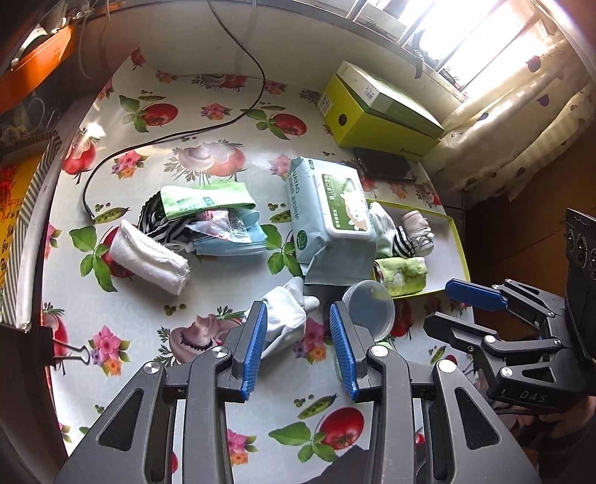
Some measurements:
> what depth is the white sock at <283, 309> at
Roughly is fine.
22 centimeters
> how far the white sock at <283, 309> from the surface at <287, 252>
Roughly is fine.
9 centimeters
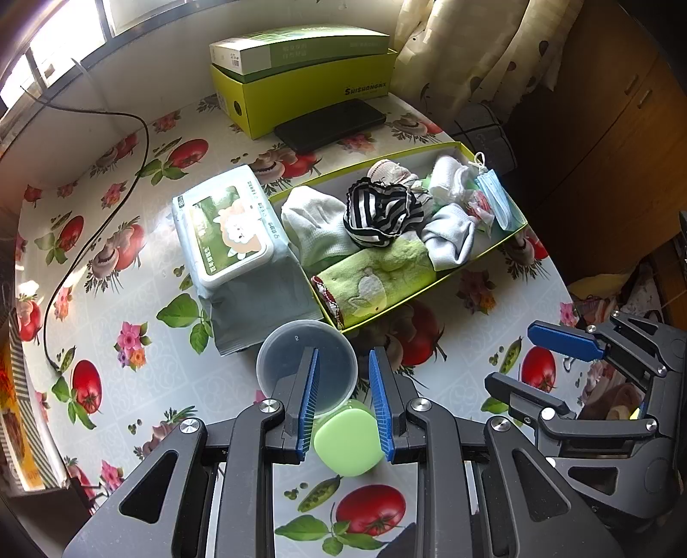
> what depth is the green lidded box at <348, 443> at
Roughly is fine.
16 centimeters
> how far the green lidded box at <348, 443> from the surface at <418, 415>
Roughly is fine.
11 centimeters
